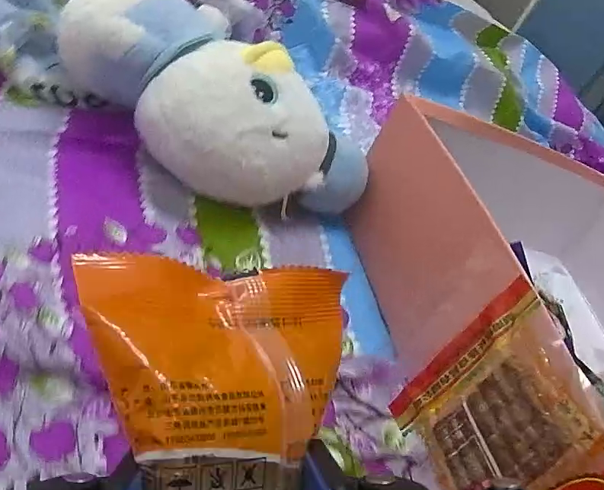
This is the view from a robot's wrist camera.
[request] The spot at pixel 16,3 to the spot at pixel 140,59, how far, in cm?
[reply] 15.0cm.
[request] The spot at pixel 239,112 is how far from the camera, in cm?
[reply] 35.9cm.
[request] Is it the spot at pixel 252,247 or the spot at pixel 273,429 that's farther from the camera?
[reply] The spot at pixel 252,247.
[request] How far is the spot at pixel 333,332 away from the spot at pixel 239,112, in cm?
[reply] 22.3cm.
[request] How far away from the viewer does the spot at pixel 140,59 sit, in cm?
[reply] 37.3cm.
